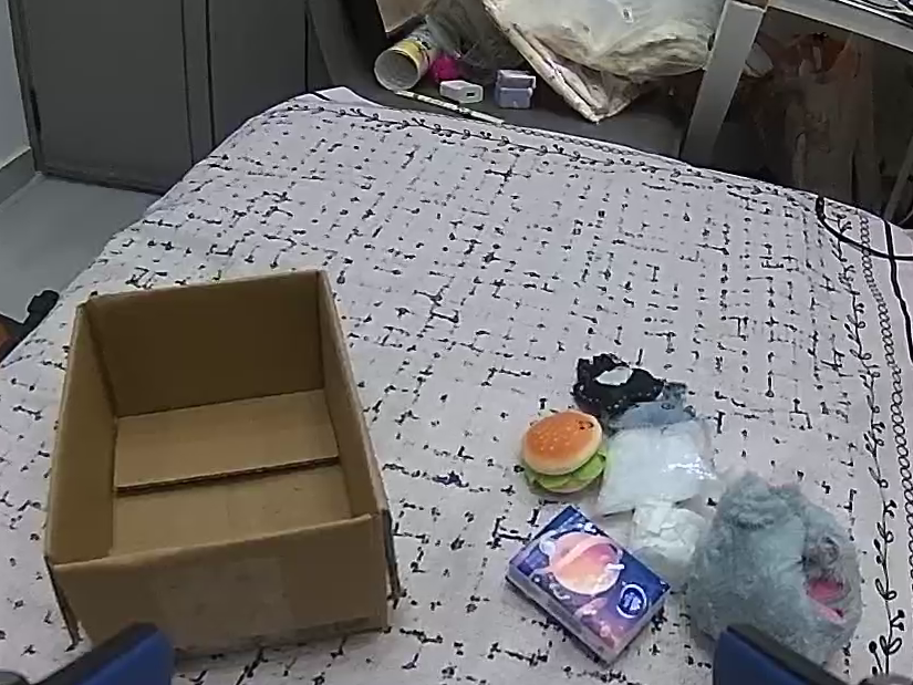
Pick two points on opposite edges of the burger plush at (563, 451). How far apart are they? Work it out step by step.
Real size ≈ 4.8 cm
Edges: (522, 455), (602, 449)
Size in pixels = √((602 - 522)² + (455 - 449)²) = 80 px
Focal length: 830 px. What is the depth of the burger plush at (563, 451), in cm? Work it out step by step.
Distance from the camera = focal length · real size / size in pixels = 830 · 4.8 / 80 = 49.8 cm
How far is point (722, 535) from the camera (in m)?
0.40
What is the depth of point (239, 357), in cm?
51.7
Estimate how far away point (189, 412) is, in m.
0.53
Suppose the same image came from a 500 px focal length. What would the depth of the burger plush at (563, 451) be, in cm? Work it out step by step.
Distance from the camera = focal length · real size / size in pixels = 500 · 4.8 / 80 = 30.0 cm
